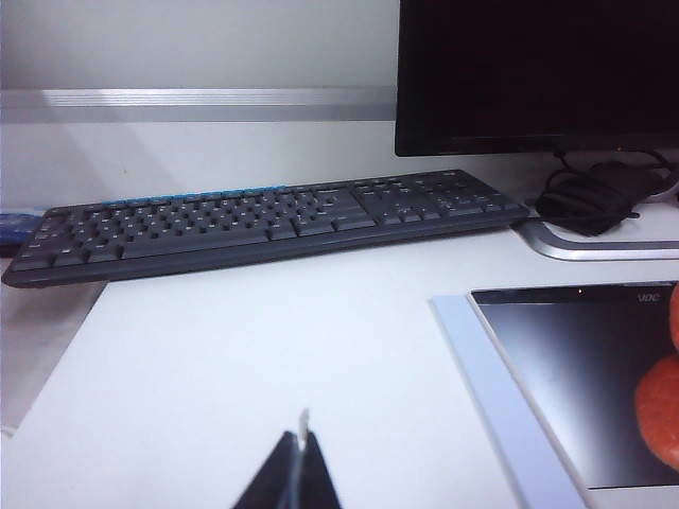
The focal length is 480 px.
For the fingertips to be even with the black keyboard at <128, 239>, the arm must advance 290 mm.
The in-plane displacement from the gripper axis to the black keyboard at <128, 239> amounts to 175 mm to the left and 102 mm down.
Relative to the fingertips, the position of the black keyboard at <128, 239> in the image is higher.
